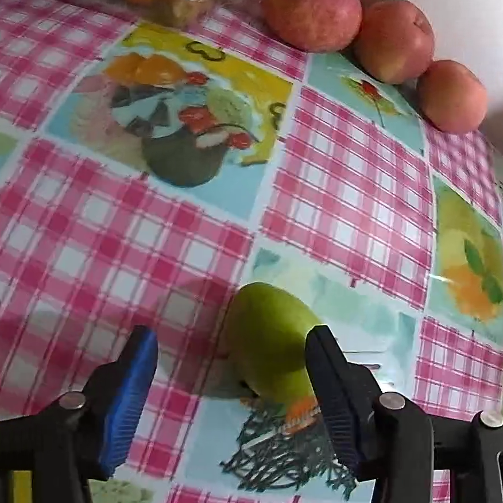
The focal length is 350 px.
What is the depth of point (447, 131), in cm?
27.6
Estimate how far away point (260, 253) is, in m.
0.172
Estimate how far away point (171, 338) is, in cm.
14.6
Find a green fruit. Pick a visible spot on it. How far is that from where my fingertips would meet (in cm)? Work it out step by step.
Where the fingertips would meet: pixel (227, 332), depth ≈ 13.1 cm
Green fruit: pixel (271, 344), depth ≈ 12.6 cm
Ahead = object depth − fingertip depth = 12.6 − 13.1 = -0.5 cm
Right of the fingertips ≈ 1.6 cm
Down from the fingertips ≈ 0.4 cm
Straight-line distance = √(ahead² + right² + down²) = √((-0.5)² + 1.6² + 0.4²) = 1.7 cm
